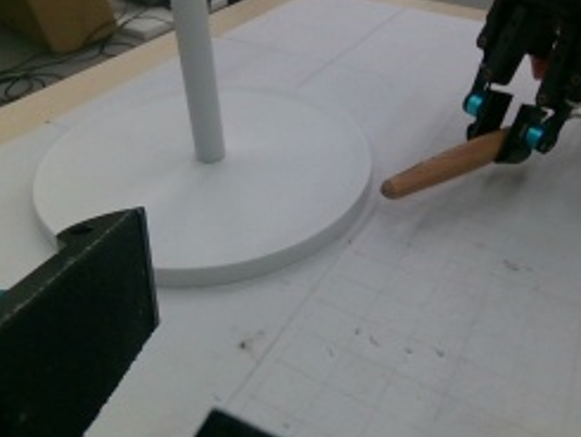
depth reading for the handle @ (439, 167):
29.7 cm
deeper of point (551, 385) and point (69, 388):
point (551, 385)
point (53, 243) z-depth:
28.8 cm
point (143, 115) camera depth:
39.0 cm
